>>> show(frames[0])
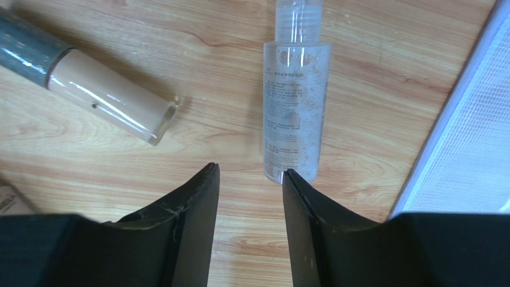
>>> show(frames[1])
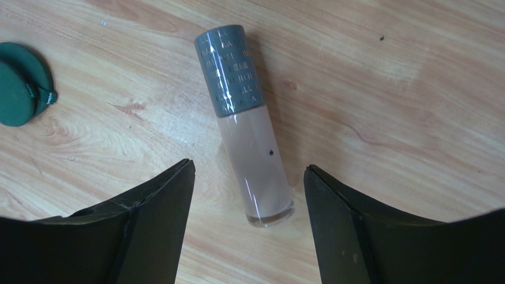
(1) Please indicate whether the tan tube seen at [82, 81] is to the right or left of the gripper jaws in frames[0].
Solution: left
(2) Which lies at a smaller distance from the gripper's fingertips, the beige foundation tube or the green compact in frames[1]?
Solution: the beige foundation tube
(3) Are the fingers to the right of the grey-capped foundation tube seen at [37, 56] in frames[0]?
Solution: yes
